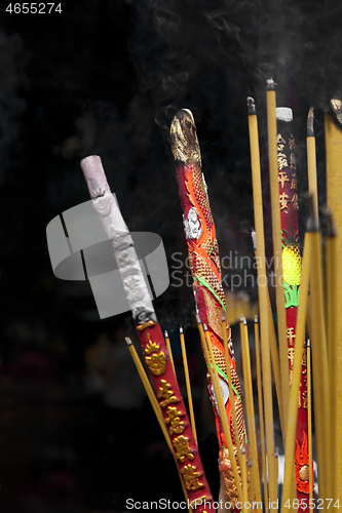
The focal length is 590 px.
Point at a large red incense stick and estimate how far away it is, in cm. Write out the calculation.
Pixel: (207, 281)
Opposite edges: (180, 112), (235, 506)
Span in pixels = √((235 - 180)² + (506 - 112)²) = 398 px
Real span ≈ 36.8 cm
Distance from the camera = focal length · real span / span in pixels = 590 · 36.8 / 398 = 54.6 cm
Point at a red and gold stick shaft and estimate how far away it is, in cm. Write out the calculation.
Pixel: (292, 291)
Opposite edges: (282, 107), (304, 507)
Span in pixels = √((304 - 282)² + (507 - 107)²) = 401 px
Real span ≈ 36.1 cm
Distance from the camera = focal length · real span / span in pixels = 590 · 36.1 / 401 = 53.1 cm
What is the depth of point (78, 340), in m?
0.658
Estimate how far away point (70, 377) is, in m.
0.654
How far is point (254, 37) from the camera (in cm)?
63.6
